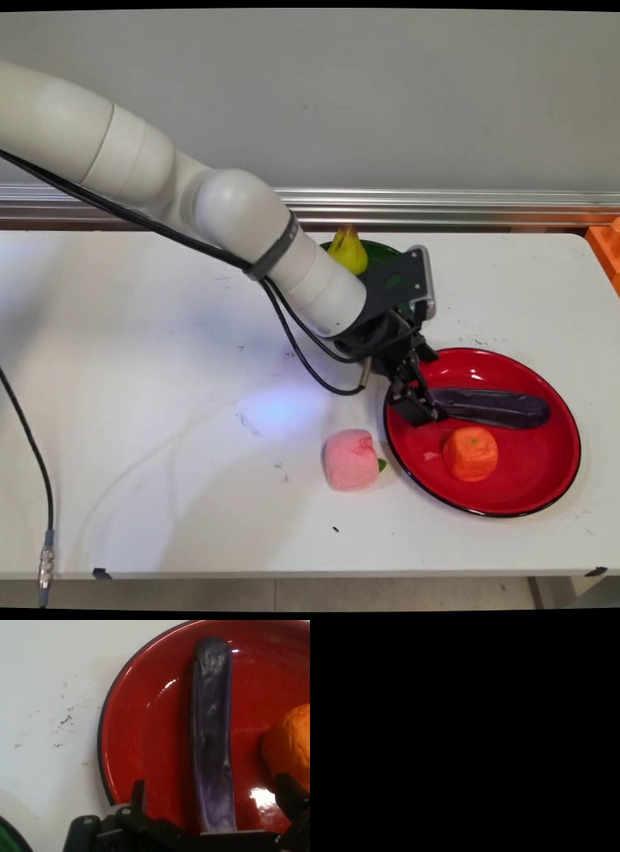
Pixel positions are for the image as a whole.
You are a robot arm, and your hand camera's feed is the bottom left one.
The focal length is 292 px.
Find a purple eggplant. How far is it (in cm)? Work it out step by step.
Location: (213, 741)
Opposite edges: (190, 735), (229, 734)
Size in pixels = sqrt((229 - 190)**2 + (735 - 734)**2) = 39 px
Actual size ~ 3.0 cm
Depth = focal length * actual size / size in pixels = 292 * 3.0 / 39 = 22.5 cm
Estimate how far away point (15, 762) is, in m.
0.257
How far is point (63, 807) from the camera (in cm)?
23.8
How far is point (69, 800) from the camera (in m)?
0.240
